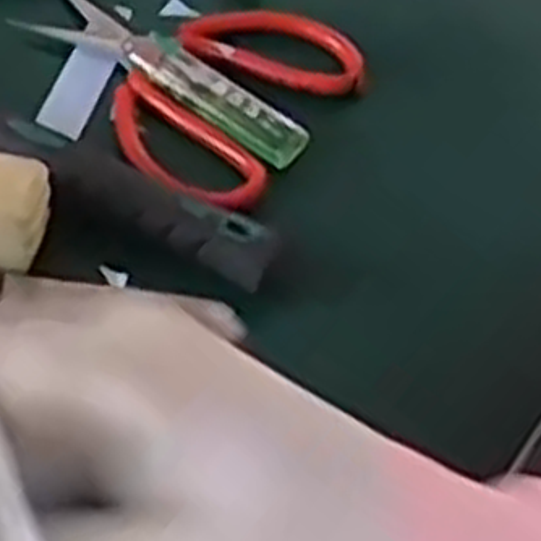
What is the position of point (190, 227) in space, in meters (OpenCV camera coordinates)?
(-0.031, -0.016, 0.473)

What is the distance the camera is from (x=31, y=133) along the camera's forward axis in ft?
1.59

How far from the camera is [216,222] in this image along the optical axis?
0.48 metres

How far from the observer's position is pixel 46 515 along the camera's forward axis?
195 millimetres

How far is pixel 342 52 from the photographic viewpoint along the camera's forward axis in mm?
566

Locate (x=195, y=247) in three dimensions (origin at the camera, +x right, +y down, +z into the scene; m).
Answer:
(-0.029, -0.009, 0.474)

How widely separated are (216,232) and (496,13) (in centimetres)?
24.9

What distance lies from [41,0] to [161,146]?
0.335ft

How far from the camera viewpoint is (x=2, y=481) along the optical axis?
0.596 ft

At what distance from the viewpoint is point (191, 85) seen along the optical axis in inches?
20.87

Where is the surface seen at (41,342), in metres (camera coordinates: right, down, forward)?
(-0.034, 0.011, 0.188)

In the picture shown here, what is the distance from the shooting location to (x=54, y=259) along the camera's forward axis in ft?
1.56

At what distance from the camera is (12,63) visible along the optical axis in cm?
54.4

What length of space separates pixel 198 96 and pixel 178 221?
7.9 cm

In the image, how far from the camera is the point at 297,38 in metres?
0.57

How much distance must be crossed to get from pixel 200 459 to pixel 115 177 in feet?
0.96
